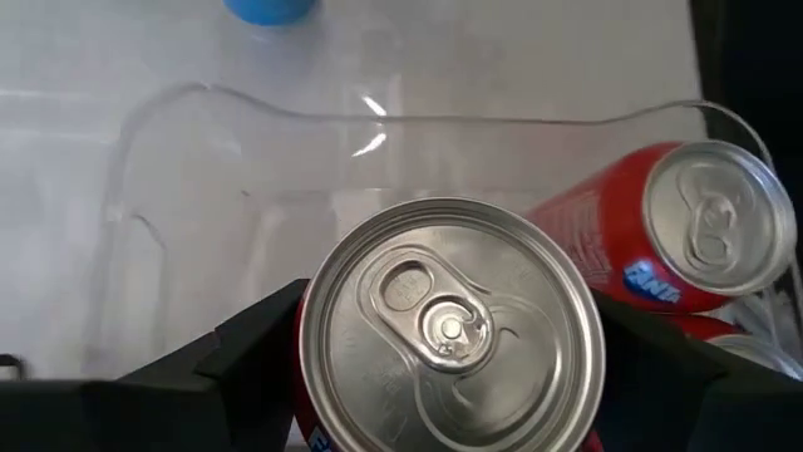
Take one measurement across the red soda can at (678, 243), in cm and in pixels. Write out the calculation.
True size: about 6.4 cm
Edges: (628, 156), (715, 307)
Apparent size = sqrt((715 - 628)^2 + (307 - 156)^2) = 174 px
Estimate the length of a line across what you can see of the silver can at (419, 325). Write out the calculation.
True size: about 5.7 cm
Edges: (301, 325), (600, 325)
Apparent size = 600 - 301 = 299 px
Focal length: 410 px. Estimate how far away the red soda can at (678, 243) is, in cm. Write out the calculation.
Distance = focal length * true size / apparent size = 410 * 6.4 / 174 = 15.1 cm
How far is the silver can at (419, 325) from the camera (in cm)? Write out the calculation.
Distance = focal length * true size / apparent size = 410 * 5.7 / 299 = 7.8 cm
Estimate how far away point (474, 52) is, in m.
0.29
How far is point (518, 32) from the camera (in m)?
0.30
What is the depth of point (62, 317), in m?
0.23
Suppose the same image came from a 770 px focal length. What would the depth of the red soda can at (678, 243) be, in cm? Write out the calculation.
Distance = focal length * true size / apparent size = 770 * 6.4 / 174 = 28.3 cm
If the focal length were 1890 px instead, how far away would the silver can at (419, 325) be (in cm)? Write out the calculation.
Distance = focal length * true size / apparent size = 1890 * 5.7 / 299 = 36.0 cm
